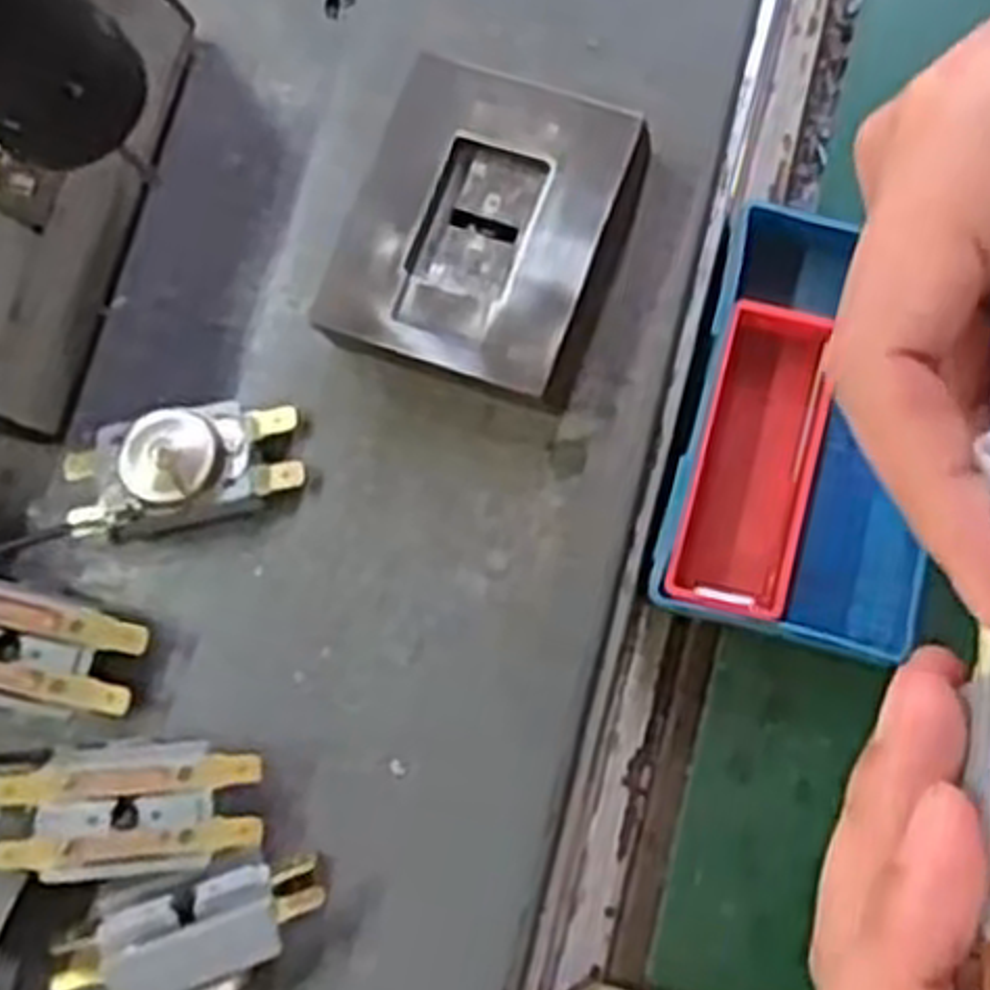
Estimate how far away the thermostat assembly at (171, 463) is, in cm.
38.1
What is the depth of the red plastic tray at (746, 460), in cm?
40.5
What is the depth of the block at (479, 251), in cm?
39.1
